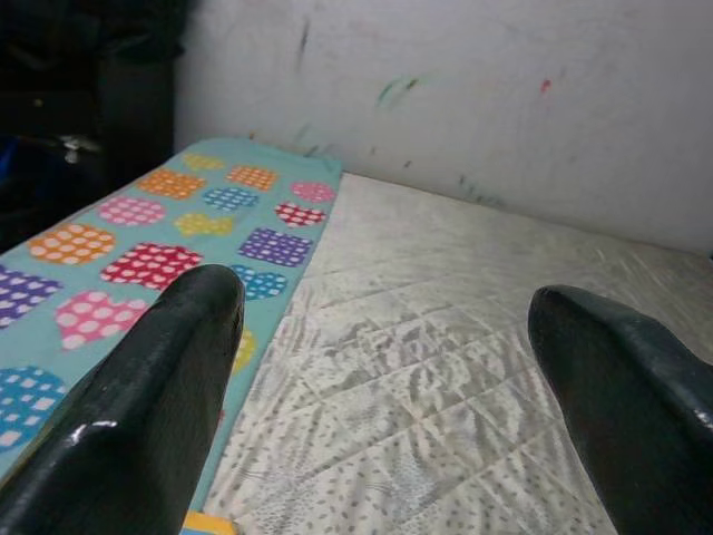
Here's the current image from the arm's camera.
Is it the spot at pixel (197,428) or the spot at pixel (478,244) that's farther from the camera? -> The spot at pixel (478,244)
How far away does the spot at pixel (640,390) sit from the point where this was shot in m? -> About 0.066 m
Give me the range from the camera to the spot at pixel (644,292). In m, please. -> About 1.130 m
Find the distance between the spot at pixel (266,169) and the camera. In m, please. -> About 1.268 m
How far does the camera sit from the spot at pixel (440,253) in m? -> About 1.076 m
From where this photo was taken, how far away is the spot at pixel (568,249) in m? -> About 1.278 m
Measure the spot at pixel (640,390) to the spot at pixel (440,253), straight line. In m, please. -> About 1.021 m
